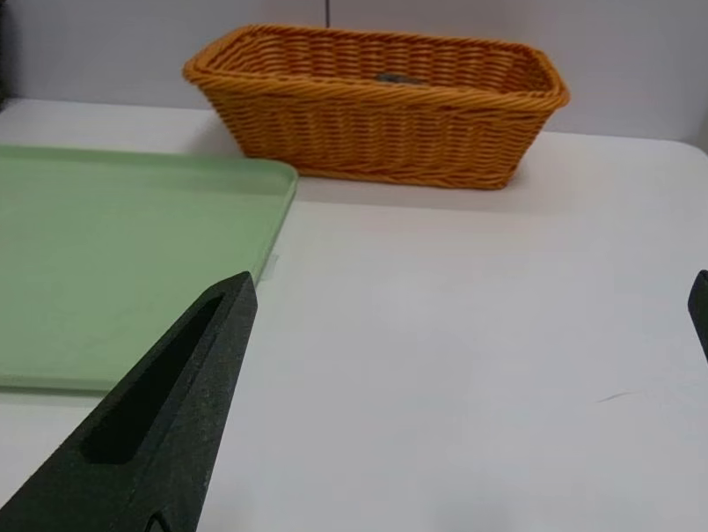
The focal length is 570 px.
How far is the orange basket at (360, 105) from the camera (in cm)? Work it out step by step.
Actual size ≈ 25.1 cm
Opposite edges: (205, 94), (546, 119)
Size in the image = √((546 - 205)² + (119 - 94)²) = 342 px
Depth = focal length × actual size / size in the image = 570 × 25.1 / 342 = 41.8 cm
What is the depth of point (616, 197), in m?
0.490
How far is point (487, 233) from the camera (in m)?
0.420
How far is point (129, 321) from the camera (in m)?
0.306
